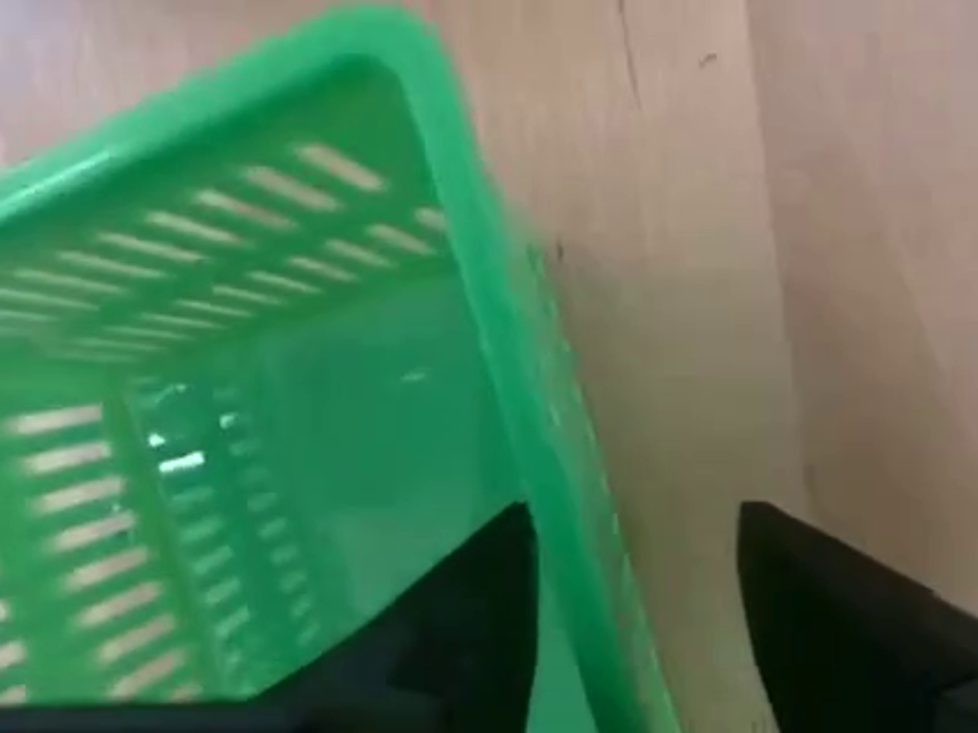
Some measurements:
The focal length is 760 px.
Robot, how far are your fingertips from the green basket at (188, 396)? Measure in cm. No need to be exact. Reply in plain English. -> Measured from the fingertips, the green basket at (188, 396) is 9cm away.
